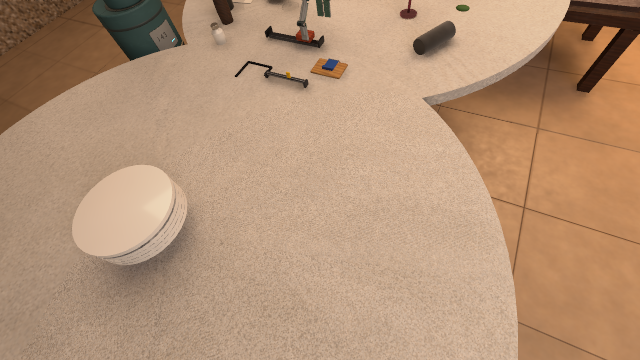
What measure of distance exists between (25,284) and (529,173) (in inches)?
88.87

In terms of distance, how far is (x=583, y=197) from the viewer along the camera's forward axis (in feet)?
5.176

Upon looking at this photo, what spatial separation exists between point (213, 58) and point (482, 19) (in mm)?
1188

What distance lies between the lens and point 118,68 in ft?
4.503

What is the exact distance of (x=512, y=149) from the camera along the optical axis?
1.785 metres

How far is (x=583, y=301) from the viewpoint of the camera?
132.7cm

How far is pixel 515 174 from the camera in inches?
66.75

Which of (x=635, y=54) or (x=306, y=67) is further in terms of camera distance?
(x=635, y=54)

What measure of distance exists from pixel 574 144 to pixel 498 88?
59.2 cm

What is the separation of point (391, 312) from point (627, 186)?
1757 millimetres

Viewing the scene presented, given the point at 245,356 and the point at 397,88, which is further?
the point at 397,88

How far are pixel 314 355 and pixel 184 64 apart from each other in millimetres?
1285

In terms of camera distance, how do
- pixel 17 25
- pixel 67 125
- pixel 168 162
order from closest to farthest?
pixel 168 162, pixel 67 125, pixel 17 25

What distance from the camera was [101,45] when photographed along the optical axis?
117.84 inches

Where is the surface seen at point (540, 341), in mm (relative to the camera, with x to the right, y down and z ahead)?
(958, 702, 1269)

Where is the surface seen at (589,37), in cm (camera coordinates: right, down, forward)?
(200.9, -106.2, 217.7)

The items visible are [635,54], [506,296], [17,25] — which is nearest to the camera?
[506,296]

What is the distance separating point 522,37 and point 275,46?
3.337ft

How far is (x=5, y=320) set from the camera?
0.800m

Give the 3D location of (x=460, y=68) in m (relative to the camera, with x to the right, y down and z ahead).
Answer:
(0.534, -0.424, 1.110)

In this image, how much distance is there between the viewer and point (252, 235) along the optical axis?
0.845 meters

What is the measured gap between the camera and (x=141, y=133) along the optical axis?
112.2cm

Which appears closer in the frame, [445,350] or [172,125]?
[445,350]
